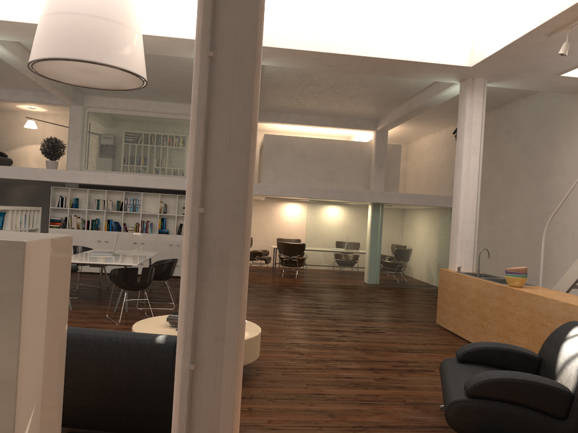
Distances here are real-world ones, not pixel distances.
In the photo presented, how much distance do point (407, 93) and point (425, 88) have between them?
26.0 inches

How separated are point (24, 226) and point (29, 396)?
34.6ft

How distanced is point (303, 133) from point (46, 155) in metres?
9.24

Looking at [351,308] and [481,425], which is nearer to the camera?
[481,425]

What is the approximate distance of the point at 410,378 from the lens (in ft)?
21.9

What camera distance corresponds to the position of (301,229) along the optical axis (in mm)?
19956

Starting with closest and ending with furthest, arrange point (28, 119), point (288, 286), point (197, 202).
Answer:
1. point (197, 202)
2. point (288, 286)
3. point (28, 119)

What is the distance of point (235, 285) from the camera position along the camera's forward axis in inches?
121

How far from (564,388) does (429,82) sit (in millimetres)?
8661

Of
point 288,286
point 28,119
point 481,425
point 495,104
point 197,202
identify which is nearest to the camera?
point 197,202

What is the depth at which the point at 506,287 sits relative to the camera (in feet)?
25.6

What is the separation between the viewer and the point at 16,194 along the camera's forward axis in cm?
1871

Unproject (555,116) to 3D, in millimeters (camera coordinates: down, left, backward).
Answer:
(-2204, -5888, -11074)

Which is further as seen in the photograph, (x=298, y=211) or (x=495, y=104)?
(x=298, y=211)

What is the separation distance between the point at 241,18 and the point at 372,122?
13590mm

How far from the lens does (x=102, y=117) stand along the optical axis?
1540 centimetres

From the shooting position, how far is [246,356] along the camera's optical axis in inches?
235

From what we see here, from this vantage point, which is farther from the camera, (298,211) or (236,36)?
(298,211)

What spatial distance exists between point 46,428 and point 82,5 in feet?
16.3

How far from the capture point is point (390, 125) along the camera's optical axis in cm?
1522

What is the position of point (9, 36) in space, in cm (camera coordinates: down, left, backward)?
(-326, 504, -905)

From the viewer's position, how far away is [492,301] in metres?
8.20

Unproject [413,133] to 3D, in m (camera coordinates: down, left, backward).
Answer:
(-3.02, -4.54, -18.27)
